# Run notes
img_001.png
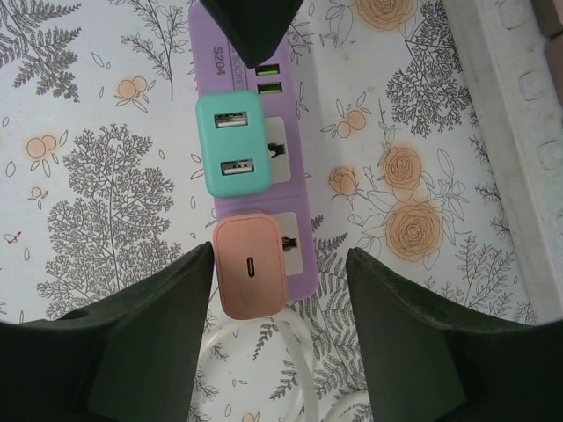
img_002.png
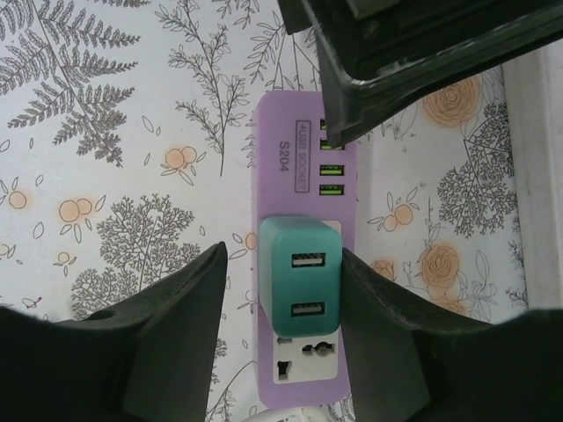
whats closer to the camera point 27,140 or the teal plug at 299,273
the teal plug at 299,273
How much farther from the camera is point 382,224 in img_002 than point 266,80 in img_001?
31 mm
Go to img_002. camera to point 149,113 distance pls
around 179 mm
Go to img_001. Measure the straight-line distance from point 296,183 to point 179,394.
around 112 mm
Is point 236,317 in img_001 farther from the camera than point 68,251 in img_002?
no
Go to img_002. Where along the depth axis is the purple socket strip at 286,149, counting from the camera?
around 163 mm
